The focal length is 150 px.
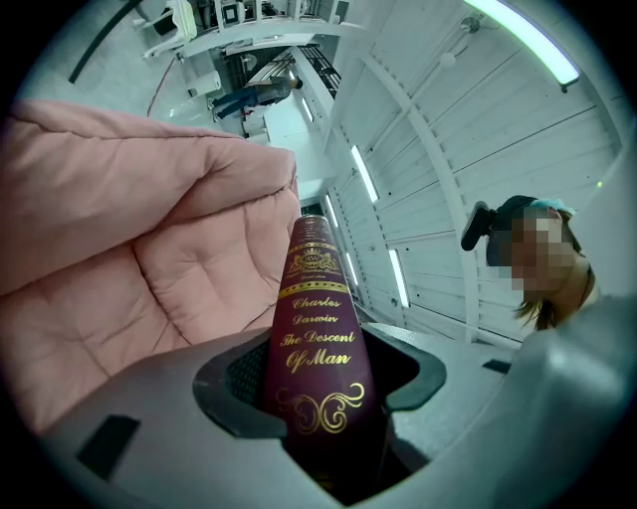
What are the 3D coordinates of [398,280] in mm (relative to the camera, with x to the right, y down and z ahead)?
(1593, 591, 2827)

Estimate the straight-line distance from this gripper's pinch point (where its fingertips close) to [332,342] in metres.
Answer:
0.04

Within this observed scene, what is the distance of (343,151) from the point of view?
3656mm

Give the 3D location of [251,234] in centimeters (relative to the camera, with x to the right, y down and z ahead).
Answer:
(-20.8, -5.4, 42.6)

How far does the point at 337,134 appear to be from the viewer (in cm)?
353.2

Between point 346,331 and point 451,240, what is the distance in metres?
2.63

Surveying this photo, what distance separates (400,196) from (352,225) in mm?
2440

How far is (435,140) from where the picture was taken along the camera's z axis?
57.24 inches

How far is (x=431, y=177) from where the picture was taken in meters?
1.81

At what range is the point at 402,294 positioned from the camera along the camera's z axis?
2.81m

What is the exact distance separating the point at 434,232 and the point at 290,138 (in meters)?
5.01

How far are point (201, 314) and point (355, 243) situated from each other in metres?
5.13

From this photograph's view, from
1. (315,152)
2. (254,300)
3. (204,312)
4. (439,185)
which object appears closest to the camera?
(204,312)

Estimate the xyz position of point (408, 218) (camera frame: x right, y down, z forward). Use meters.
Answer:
(1.680, -0.647, 2.587)

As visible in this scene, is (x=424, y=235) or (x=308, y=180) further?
(x=308, y=180)

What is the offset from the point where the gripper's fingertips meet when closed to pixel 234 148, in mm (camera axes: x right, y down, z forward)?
(-189, -272, 144)

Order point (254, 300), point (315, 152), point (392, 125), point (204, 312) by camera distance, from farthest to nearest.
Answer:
point (315, 152), point (392, 125), point (254, 300), point (204, 312)

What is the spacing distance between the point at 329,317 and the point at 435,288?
3.20 m

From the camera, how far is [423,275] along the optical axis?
260.6cm

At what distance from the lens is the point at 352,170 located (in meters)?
3.38

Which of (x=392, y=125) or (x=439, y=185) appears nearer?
(x=439, y=185)

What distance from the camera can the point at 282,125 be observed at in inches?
162.76

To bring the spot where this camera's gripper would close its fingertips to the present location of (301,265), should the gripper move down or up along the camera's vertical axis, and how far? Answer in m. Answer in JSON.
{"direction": "up", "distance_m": 0.043}

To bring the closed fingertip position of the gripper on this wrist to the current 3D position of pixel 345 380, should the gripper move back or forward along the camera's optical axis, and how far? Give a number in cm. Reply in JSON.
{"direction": "back", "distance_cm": 5.1}

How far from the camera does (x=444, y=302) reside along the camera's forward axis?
2.19 meters

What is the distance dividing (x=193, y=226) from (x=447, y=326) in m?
3.57
